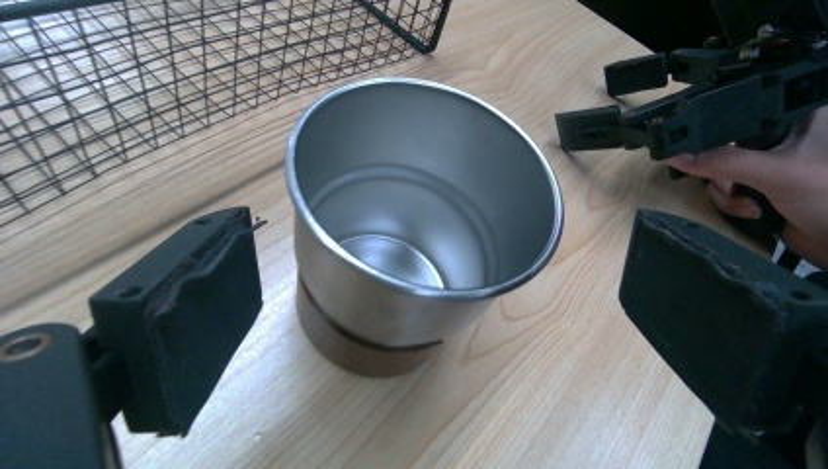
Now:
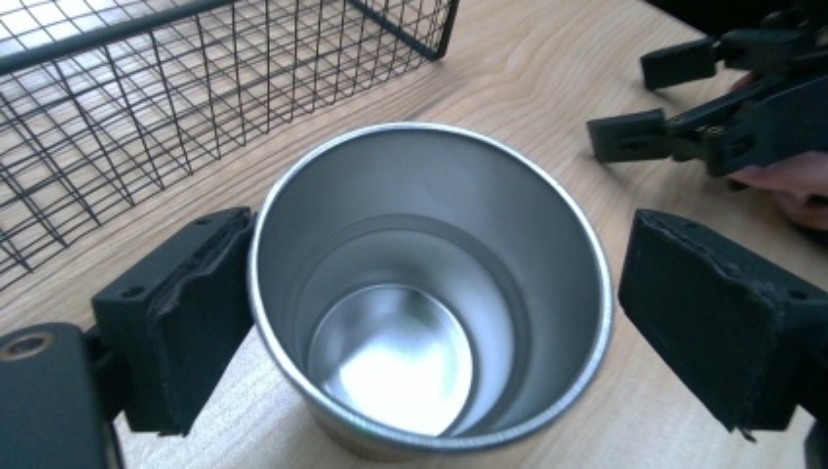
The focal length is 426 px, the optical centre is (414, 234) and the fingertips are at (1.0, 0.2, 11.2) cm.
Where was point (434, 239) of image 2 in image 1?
[420, 187]
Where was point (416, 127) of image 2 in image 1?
[411, 83]
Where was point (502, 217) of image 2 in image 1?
[478, 165]
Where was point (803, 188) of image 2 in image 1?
[727, 177]
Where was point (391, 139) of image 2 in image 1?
[389, 92]
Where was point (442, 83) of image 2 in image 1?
[432, 73]
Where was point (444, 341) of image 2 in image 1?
[425, 279]
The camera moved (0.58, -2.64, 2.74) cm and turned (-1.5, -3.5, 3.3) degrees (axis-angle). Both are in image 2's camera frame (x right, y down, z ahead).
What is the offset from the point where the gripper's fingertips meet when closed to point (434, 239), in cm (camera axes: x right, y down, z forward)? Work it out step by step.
In image 1: (420, 187)
Lens distortion: small
With the camera's turn undone = (420, 187) rotated by (1.5, 3.5, -3.3) degrees = (443, 175)
Shift in y = 175 - 239 = -64 px
Pixels from centre = 175 - 234 = -59 px
Depth = (focal length · move down - pixels from centre · move ahead) / shift = (426 · (-2.64) - (-59) · 2.74) / (-64) = (-1124.64 - (-161.66)) / (-64) = -962.98 / (-64) = 15.0 cm
Right of the camera = (x - centre x) · depth / focal length = (434 - 414) · 15.0 / 426 = 0.7 cm
Down from the camera = (y - centre y) · depth / focal length = (239 - 234) · 15.0 / 426 = 0.2 cm
From the fingertips = (right, down, depth) - fingertips = (0.7, 0.2, 15.0) - (1.0, 0.2, 11.2) = (-0.3, 0.0, 3.8) cm
Between the fingers? no
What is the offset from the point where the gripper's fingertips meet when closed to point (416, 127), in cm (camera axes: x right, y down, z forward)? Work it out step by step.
In image 1: (411, 83)
Lens distortion: small
With the camera's turn undone = (411, 83) rotated by (1.5, 3.5, -3.3) degrees = (428, 70)
Shift in y = 70 - 127 = -57 px
Pixels from centre = 70 - 234 = -164 px
Depth = (focal length · move down - pixels from centre · move ahead) / shift = (426 · (-2.64) - (-164) · 2.74) / (-57) = (-1124.64 - (-449.36)) / (-57) = -675.28 / (-57) = 11.8 cm
Right of the camera = (x - centre x) · depth / focal length = (416 - 414) · 11.8 / 426 = 0.1 cm
Down from the camera = (y - centre y) · depth / focal length = (127 - 234) · 11.8 / 426 = -3.0 cm
From the fingertips = (right, down, depth) - fingertips = (0.1, -3.0, 11.8) - (1.0, 0.2, 11.2) = (-0.9, -3.2, 0.6) cm
Between the fingers? no
